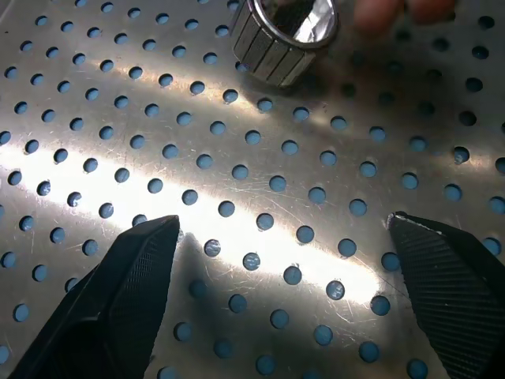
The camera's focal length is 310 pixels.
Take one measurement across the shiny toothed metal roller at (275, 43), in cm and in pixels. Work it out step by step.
Physical span ≈ 3.6 cm
Edge pixels: (232, 43), (330, 43)
Span in pixels = 330 - 232 = 98 px
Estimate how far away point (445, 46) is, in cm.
13.0
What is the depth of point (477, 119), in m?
0.120
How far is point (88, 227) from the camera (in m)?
0.122
